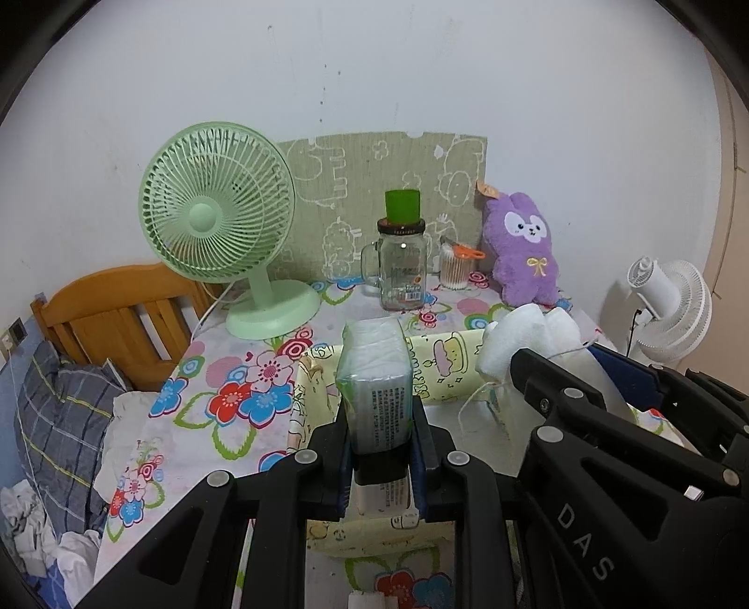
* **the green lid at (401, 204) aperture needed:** 0.05m.
